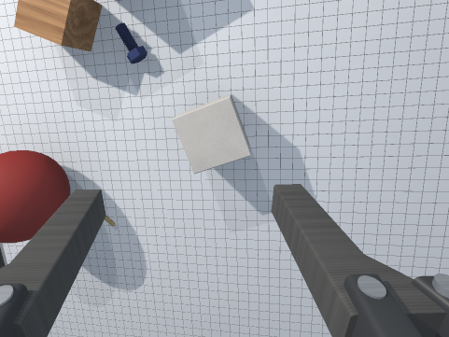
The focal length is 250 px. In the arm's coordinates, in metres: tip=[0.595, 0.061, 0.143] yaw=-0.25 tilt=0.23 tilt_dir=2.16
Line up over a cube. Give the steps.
Cube: at (212, 134)
Going straight down, the gripper lands at: (207, 153)
Offset right in the picture ≈ 0.003 m
Offset up in the picture ≈ 0.011 m
Picture right, in the arm's axes = (cos(yaw), sin(yaw)) = (cos(-0.25), sin(-0.25)) = (0.969, -0.247)
Picture up, in the arm's axes = (-sin(yaw), cos(yaw)) = (0.247, 0.969)
Move = offset right × picture right + offset up × picture up = 0.003 × (0.969, -0.247) + 0.011 × (0.247, 0.969) = (0.006, 0.010) m
New position = tip + move = (0.595, 0.061) + (0.006, 0.010) = (0.601, 0.071) m
Length of the move = √(0.006² + 0.010²) = 0.012 m
Lined up already (within 0.02 m)? 0.012 < 0.02, so yes
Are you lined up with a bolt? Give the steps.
Bolt: at (131, 44)
Going straight down, the gripper lands at: (207, 153)
Offset right in the picture ≈ -0.054 m
Offset up in the picture ≈ 0.069 m
Picture right, in the arm's axes = (cos(yaw), sin(yaw)) = (cos(-0.25), sin(-0.25)) = (0.969, -0.247)
Picture up, in the arm's axes = (-sin(yaw), cos(yaw)) = (0.247, 0.969)
Move = offset right × picture right + offset up × picture up = -0.054 × (0.969, -0.247) + 0.069 × (0.247, 0.969) = (-0.035, 0.080) m
New position = tip + move = (0.595, 0.061) + (-0.035, 0.080) = (0.560, 0.141) m
Length of the move = √((-0.035)² + 0.080²) = 0.087 m
Lined up (within 0.02 m)? 0.087 ≥ 0.02, so no
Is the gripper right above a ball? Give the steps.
Ball: at (13, 195)
Going straight down, the gripper lands at: (207, 153)
Offset right in the picture ≈ -0.120 m
Offset up in the picture ≈ -0.024 m
Picture right, in the arm's axes = (cos(yaw), sin(yaw)) = (cos(-0.25), sin(-0.25)) = (0.969, -0.247)
Picture up, in the arm's axes = (-sin(yaw), cos(yaw)) = (0.247, 0.969)
Move = offset right × picture right + offset up × picture up = -0.120 × (0.969, -0.247) + (-0.024) × (0.247, 0.969) = (-0.122, 0.006) m
New position = tip + move = (0.595, 0.061) + (-0.122, 0.006) = (0.473, 0.067) m
Length of the move = √((-0.122)² + 0.006²) = 0.122 m
Lined up (within 0.02 m)? 0.122 ≥ 0.02, so no
